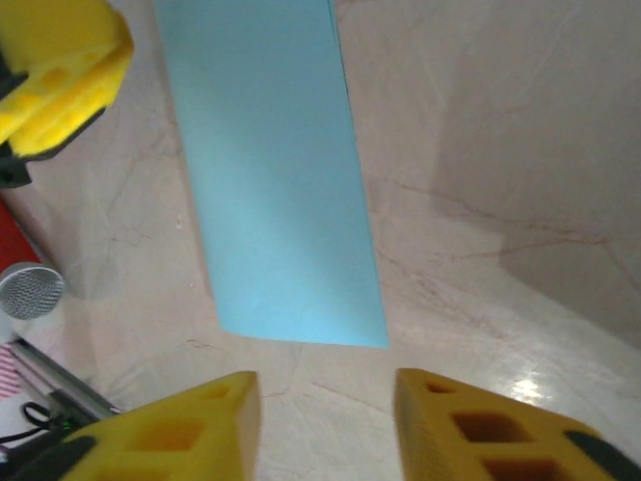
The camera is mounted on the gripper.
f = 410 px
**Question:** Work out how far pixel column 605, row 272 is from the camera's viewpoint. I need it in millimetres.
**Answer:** 98 millimetres

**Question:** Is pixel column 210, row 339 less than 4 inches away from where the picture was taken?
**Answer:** no

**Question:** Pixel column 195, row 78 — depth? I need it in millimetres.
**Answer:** 186 millimetres

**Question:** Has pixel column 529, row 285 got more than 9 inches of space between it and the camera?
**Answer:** no

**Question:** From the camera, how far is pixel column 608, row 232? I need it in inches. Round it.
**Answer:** 4 inches

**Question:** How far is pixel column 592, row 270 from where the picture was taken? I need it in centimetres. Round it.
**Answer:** 10 centimetres

